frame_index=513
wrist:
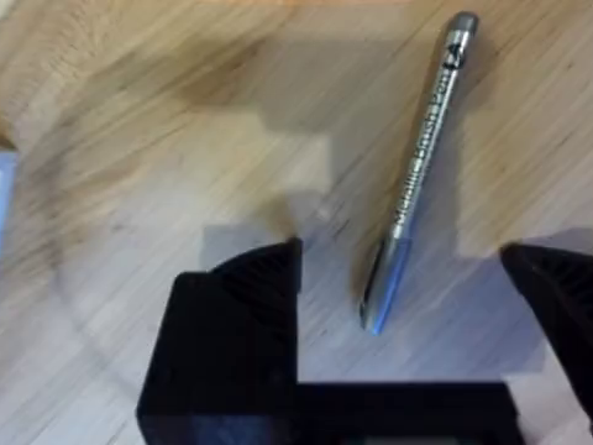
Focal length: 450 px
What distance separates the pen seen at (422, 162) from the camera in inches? 7.7
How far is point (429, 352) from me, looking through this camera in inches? 8.5
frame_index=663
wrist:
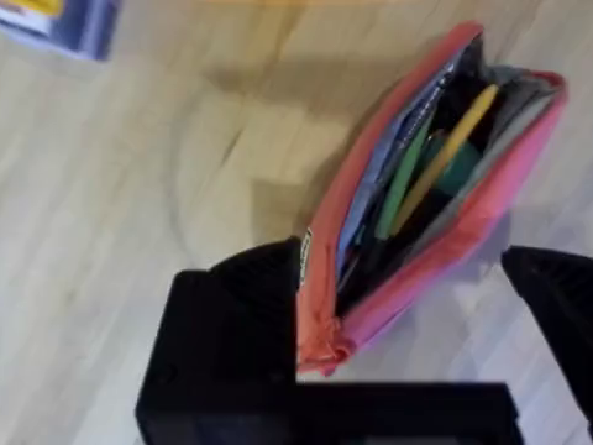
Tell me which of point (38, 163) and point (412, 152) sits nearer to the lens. point (412, 152)
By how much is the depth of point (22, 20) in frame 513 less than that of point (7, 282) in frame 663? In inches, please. 6.2
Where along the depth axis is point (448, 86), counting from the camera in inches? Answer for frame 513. 7.5
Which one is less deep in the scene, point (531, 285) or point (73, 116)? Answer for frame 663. point (531, 285)
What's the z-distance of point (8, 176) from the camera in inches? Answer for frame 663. 13.7
